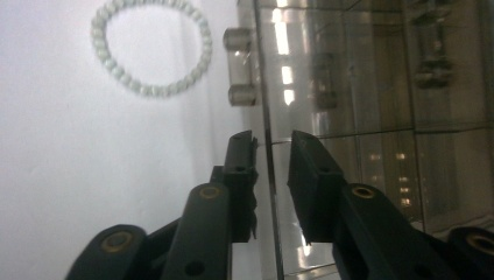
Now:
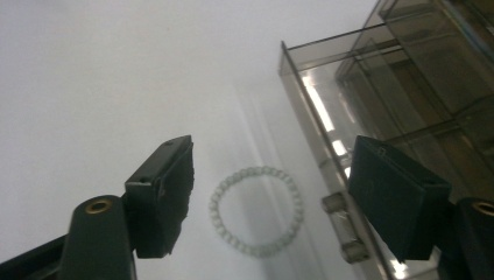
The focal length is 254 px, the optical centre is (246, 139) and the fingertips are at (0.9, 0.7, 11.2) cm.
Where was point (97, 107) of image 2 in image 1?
out of view
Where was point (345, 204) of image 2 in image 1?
[249, 43]
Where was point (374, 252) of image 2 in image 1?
[261, 102]
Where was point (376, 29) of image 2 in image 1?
out of view
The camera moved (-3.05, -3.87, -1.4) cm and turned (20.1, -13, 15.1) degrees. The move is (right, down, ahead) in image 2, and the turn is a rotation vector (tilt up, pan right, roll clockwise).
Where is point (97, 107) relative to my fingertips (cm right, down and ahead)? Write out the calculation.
In image 1: out of view, so can't triangulate
Depth by eye ~ 21.0 cm
Right of the camera = (x - centre x) * depth / focal length = (97 - 246) * 21.0 / 254 = -12.3 cm
Down from the camera = (y - centre y) * depth / focal length = (107 - 139) * 21.0 / 254 = -2.6 cm
From the fingertips = (right, down, depth) - fingertips = (-12.3, -2.6, 21.0) - (0.9, 0.7, 11.2) = (-13.2, -3.3, 9.8) cm
Between the fingers? no
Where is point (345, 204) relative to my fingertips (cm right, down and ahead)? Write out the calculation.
In image 1: (249, 43)
Lens distortion: small
Without the rotation = (249, 43) rotated by (-20.1, 13, -15.1) degrees = (293, 130)
Shift in y = 130 - 204 = -74 px
Pixels from centre = 130 - 139 = -9 px
Depth = (focal length * move down - pixels from centre * move ahead) / shift = (254 * (-3.87) - (-9) * (-1.4)) / (-74) = (-982.98 - 12.6) / (-74) = -995.58 / (-74) = 13.5 cm
Right of the camera = (x - centre x) * depth / focal length = (345 - 246) * 13.5 / 254 = 5.3 cm
Down from the camera = (y - centre y) * depth / focal length = (204 - 139) * 13.5 / 254 = 3.5 cm
From the fingertips = (right, down, depth) - fingertips = (5.3, 3.5, 13.5) - (0.9, 0.7, 11.2) = (4.4, 2.8, 2.3) cm
Between the fingers? no
